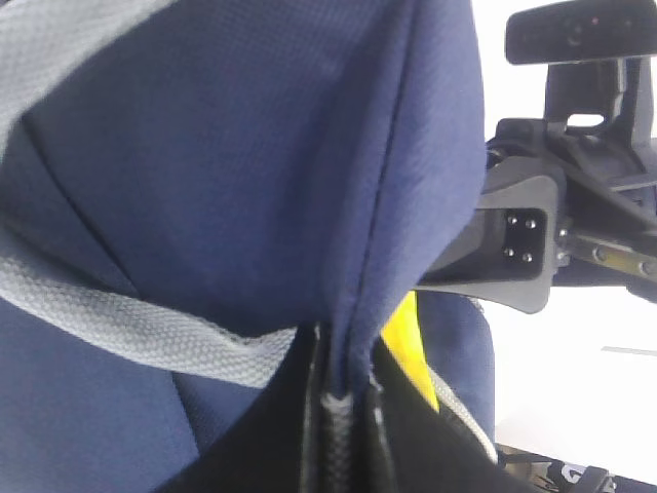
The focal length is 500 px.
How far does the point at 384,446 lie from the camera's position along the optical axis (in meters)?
0.07

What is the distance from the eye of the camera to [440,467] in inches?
2.58

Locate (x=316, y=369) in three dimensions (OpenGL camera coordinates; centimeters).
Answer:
(-0.2, -2.6, -9.4)

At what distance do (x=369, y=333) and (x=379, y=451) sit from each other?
0.102ft

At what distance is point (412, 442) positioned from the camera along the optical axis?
7.2cm

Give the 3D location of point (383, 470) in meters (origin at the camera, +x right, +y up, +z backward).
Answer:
(0.007, -0.031, -0.065)

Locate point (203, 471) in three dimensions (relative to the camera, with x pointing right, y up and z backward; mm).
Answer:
(-16, -31, -65)

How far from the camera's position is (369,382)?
9.0 centimetres

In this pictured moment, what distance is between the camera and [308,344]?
4.11 inches

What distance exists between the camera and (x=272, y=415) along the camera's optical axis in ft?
0.26

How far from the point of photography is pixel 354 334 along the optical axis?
0.10 metres

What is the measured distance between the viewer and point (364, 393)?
0.09 m

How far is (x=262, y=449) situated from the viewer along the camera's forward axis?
7.0 centimetres
